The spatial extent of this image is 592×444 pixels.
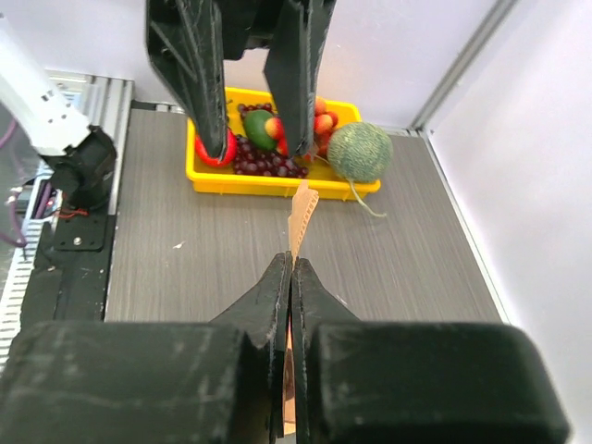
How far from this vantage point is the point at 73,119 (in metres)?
0.468

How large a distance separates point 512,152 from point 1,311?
906 millimetres

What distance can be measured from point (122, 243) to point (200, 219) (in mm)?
131

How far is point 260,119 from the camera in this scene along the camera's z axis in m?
0.678

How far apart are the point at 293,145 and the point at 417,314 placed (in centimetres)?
53.9

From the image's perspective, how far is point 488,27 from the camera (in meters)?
0.761

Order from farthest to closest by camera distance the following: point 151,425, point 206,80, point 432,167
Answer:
point 432,167 → point 206,80 → point 151,425

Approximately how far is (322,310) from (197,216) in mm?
585

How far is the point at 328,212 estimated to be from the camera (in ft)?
2.392

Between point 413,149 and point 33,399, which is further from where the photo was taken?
point 413,149

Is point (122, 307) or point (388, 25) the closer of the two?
point (122, 307)

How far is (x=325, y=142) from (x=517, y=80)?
40.6cm

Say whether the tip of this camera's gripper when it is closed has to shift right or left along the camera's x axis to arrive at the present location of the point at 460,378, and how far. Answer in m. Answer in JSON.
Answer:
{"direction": "right", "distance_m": 0.017}

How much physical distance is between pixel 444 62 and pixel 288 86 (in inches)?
30.86

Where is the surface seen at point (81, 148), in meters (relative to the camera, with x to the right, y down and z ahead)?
(-0.291, -0.099, 0.484)

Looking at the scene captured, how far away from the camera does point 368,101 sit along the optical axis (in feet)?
3.000

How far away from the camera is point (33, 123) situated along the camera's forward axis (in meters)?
0.435

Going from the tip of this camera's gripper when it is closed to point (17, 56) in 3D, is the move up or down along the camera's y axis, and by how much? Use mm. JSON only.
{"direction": "up", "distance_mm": 199}

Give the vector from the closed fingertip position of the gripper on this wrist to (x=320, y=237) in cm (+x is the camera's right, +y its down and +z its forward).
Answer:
(4.7, 1.2, 54.2)

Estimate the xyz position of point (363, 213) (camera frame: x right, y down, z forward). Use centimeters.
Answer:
(13.8, -1.8, 75.2)

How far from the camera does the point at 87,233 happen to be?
1.855 feet

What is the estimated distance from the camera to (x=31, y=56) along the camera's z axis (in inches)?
16.40

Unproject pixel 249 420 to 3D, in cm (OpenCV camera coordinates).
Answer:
(-0.7, 2.9, 5.2)

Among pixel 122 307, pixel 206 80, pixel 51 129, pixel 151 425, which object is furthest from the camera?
pixel 122 307

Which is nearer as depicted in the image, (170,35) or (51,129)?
(170,35)

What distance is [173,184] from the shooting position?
2.188 feet

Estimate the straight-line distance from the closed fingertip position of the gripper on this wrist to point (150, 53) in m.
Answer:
0.149
